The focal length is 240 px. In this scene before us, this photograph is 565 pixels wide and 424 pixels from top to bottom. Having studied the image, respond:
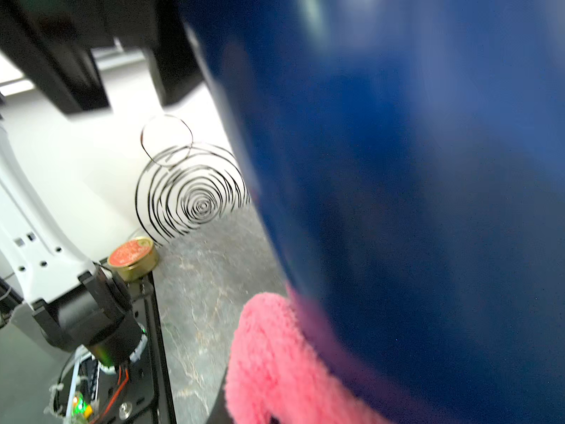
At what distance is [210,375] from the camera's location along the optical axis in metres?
0.308

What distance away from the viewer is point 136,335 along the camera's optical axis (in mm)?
332

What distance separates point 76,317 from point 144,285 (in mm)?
220

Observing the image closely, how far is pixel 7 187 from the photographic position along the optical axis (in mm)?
205

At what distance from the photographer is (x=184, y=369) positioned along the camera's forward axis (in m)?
0.317

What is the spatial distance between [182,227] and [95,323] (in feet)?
1.320

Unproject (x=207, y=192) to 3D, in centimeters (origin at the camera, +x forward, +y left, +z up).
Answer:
(66.0, 21.9, 5.2)

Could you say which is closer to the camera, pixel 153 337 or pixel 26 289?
pixel 26 289

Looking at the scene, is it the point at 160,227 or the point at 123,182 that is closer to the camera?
the point at 123,182

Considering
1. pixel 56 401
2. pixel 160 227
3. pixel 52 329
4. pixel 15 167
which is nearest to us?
pixel 15 167

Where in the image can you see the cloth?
[276,367]

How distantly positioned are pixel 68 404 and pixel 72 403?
1.6 centimetres

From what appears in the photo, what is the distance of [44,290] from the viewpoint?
9.17 inches

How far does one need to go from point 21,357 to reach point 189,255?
323 millimetres

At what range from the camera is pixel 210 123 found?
0.608 metres

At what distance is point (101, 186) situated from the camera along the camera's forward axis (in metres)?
0.509

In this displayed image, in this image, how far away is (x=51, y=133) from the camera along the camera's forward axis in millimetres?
431

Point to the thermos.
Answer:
(437, 184)

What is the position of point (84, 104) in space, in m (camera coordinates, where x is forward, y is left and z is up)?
(0.064, 0.059, 0.030)
